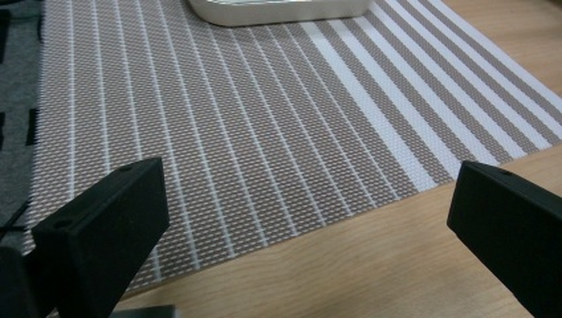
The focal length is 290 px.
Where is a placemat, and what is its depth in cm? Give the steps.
Pixel: (253, 126)
Edge pixels: (37, 145), (553, 145)
Size in pixels = 553 − 37 = 516 px
Real size ≈ 26.7 cm
Distance from the camera = focal length × real size ÷ size in pixels = 290 × 26.7 ÷ 516 = 15.0 cm
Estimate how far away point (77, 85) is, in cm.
14.1
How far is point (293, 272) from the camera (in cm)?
10.5
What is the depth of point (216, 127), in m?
0.139
